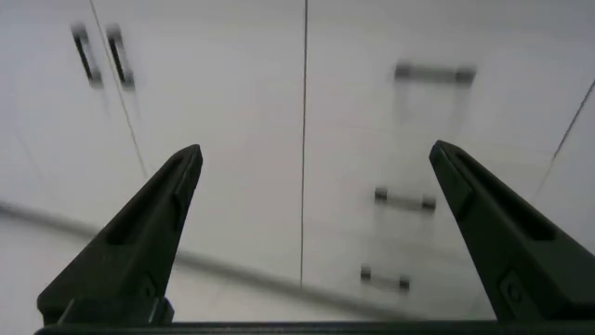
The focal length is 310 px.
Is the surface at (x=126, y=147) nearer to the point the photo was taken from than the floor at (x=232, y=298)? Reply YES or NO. YES
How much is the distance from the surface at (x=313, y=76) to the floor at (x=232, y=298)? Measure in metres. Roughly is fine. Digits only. 0.63
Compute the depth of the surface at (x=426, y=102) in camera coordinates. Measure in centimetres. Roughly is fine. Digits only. 46
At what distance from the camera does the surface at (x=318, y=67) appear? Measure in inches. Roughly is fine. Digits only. 19
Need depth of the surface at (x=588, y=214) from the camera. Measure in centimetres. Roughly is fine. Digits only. 47
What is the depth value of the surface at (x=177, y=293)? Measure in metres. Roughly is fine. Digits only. 0.83
